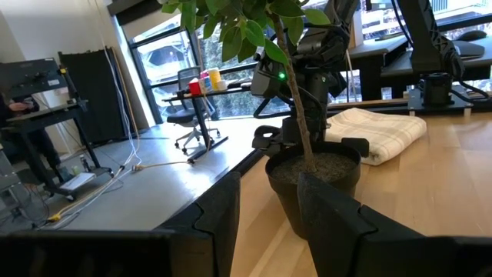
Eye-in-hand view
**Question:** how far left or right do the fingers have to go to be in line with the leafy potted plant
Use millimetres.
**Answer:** 15 mm left

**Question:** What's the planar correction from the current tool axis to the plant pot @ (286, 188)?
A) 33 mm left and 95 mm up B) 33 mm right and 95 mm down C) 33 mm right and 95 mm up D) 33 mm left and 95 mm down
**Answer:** B)

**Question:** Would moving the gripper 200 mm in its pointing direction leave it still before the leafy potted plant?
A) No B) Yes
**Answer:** A)

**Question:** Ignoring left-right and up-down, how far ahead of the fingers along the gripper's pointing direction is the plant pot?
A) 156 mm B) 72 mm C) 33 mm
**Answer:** A)

